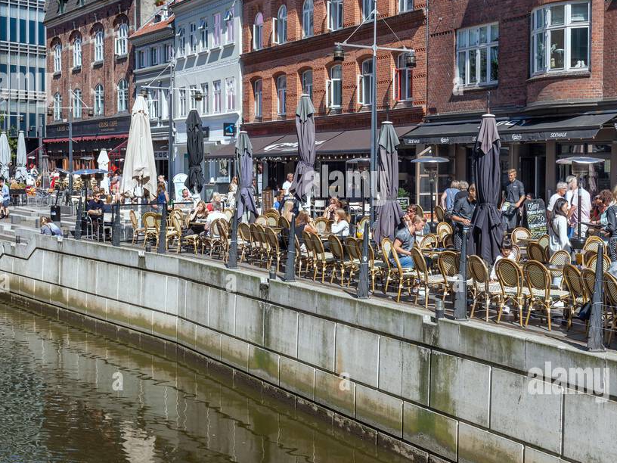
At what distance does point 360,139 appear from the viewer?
112 ft

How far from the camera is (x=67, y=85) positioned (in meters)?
65.8

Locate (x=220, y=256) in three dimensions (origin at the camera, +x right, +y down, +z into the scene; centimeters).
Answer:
(-192, 53, 2085)

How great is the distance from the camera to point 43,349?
827 inches

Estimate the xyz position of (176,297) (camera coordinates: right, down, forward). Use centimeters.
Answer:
(-275, 138, 2000)

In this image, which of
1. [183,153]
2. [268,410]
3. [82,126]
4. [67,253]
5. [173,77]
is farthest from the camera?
[82,126]

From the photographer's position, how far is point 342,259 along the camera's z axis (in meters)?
15.9

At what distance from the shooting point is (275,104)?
41.3 meters

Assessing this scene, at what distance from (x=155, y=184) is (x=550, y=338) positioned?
21.1 meters

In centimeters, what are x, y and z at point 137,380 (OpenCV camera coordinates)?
(-323, 282, 1814)

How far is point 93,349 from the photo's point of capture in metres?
21.2

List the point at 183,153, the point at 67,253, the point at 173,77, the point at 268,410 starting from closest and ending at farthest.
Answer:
1. the point at 268,410
2. the point at 67,253
3. the point at 173,77
4. the point at 183,153

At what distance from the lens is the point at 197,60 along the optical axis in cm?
4854

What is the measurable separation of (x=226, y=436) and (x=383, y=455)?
2.78 m

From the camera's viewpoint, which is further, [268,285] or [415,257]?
[268,285]

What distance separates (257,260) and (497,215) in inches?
266

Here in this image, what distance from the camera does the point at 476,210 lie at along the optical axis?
14.4 metres

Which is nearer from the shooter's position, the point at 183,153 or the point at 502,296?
the point at 502,296

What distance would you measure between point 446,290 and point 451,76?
17.9 meters

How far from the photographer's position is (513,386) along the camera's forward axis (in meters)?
10.7

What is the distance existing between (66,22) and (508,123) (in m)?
45.7

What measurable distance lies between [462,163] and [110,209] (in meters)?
11.2

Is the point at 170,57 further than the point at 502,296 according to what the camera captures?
Yes
